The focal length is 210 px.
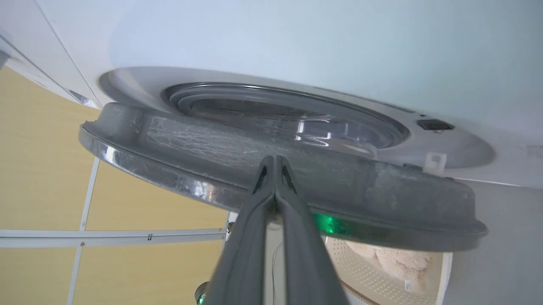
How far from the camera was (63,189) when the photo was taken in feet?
2.986

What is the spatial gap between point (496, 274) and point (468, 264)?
0.051 metres

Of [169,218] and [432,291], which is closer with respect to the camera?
[432,291]

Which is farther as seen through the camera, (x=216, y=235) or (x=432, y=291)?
(x=216, y=235)

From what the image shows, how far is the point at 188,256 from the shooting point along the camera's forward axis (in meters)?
1.250

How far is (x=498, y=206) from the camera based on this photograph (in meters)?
0.439

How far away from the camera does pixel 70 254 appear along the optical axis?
91.1 centimetres

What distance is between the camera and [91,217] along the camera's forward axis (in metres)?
0.974

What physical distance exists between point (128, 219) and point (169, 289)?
0.497 meters

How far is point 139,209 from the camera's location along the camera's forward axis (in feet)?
3.565

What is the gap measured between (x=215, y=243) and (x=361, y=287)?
40.81 inches

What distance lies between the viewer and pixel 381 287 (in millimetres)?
506

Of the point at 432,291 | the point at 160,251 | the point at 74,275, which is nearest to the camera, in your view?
the point at 432,291

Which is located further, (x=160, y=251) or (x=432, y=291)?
(x=160, y=251)

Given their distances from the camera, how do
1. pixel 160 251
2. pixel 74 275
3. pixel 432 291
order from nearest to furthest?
1. pixel 432 291
2. pixel 74 275
3. pixel 160 251

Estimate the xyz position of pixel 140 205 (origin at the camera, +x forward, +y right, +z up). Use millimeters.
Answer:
(1082, -685, -292)

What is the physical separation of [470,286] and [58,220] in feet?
4.859

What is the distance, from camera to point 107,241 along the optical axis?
1.004 m

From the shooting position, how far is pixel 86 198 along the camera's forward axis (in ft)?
3.159

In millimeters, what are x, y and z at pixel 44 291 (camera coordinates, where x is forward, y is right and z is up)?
(834, -983, -618)

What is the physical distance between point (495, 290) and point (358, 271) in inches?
11.33

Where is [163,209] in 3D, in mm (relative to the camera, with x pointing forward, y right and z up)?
(1133, -586, -328)

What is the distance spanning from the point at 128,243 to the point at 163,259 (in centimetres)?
21.6
